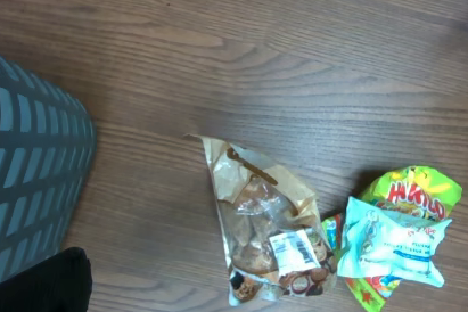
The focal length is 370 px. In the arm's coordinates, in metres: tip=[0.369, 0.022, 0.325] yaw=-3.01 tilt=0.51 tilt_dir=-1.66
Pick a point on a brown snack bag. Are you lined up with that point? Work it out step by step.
Brown snack bag: pixel (280, 256)
Spot straight below the gripper: (245, 180)
Gap right in the picture ≈ 0.037 m
Gap up in the picture ≈ -0.080 m
Picture right, in the arm's axes = (cos(yaw), sin(yaw)) = (cos(-3.01), sin(-3.01)) = (-0.991, -0.131)
Picture up, in the arm's axes = (-sin(yaw), cos(yaw)) = (0.131, -0.991)
Move = gap right × picture right + gap up × picture up = 0.037 × (-0.991, -0.131) + (-0.080) × (0.131, -0.991) = (-0.047, 0.074) m
New position = tip + move = (0.369, 0.022) + (-0.047, 0.074) = (0.322, 0.096) m
Distance to move = √((-0.047)² + 0.074²) = 0.088 m
Lined up (within 0.02 m)? 0.088 ≥ 0.02, so no
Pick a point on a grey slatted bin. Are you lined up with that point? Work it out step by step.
Grey slatted bin: pixel (3, 130)
Spot straight below the gripper: (245, 180)
Gap right in the picture ≈ -0.144 m
Gap up in the picture ≈ 0.041 m
Picture right, in the arm's axes = (cos(yaw), sin(yaw)) = (cos(-3.01), sin(-3.01)) = (-0.991, -0.131)
Picture up, in the arm's axes = (-sin(yaw), cos(yaw)) = (0.131, -0.991)
Move = gap right × picture right + gap up × picture up = -0.144 × (-0.991, -0.131) + 0.041 × (0.131, -0.991) = (0.148, -0.022) m
New position = tip + move = (0.369, 0.022) + (0.148, -0.022) = (0.517, 0.000) m
Distance to move = √(0.148² + (-0.022)²) = 0.150 m
Lined up (within 0.02 m)? 0.150 ≥ 0.02, so no
